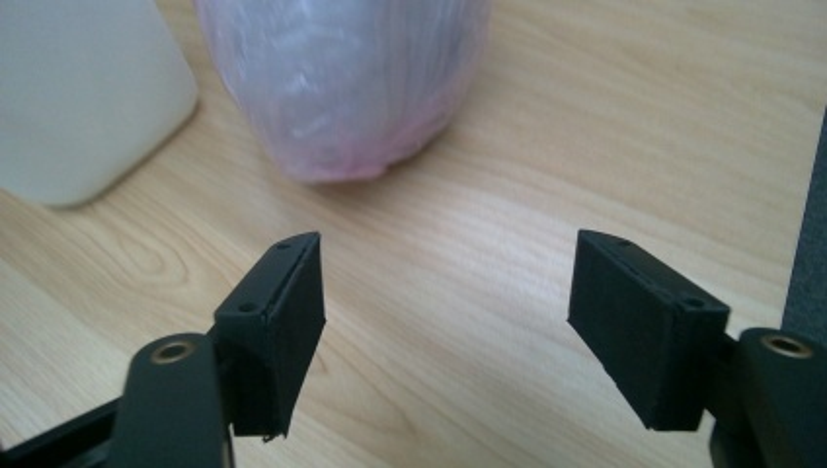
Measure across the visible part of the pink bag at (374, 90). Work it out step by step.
Physical size ≈ 9.9 cm
Opposite edges: (229, 90), (465, 90)
Size in pixels = 465 - 229 = 236 px
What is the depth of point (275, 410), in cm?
7.0
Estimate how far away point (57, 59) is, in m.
0.165
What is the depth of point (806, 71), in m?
0.229
